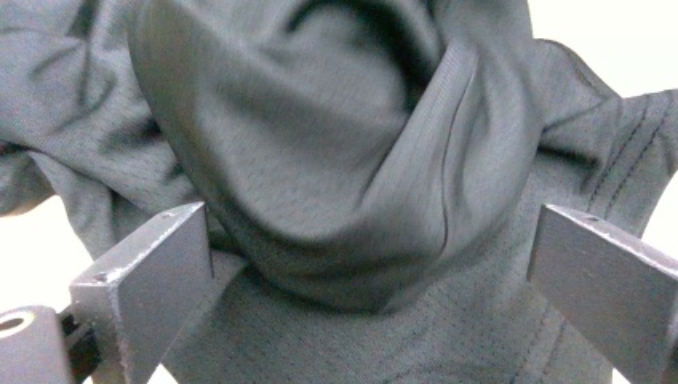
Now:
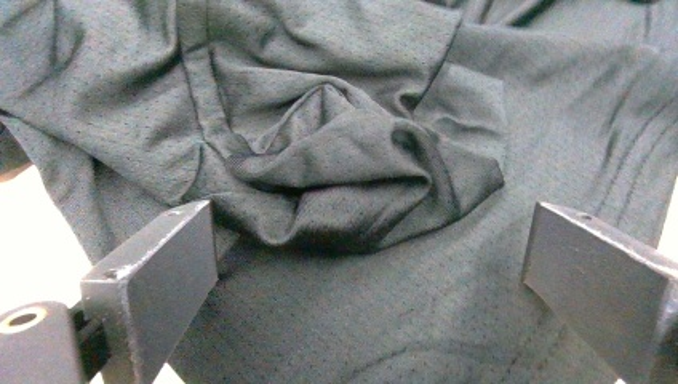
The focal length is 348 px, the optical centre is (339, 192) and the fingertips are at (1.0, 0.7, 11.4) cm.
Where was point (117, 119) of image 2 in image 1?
[137, 156]
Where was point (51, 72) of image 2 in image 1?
[80, 113]
